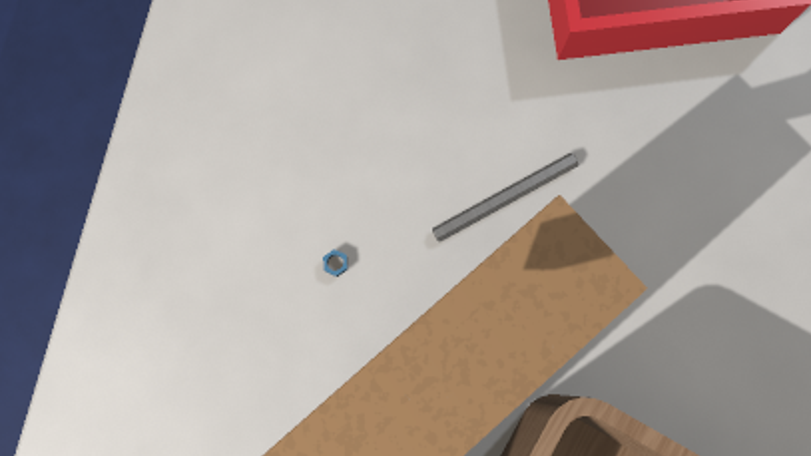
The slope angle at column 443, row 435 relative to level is 0 degrees.
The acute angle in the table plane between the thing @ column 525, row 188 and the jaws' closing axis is 28 degrees.
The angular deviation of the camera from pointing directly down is 10 degrees.
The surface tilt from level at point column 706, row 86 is 0 degrees.
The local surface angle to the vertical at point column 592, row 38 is 1 degree.
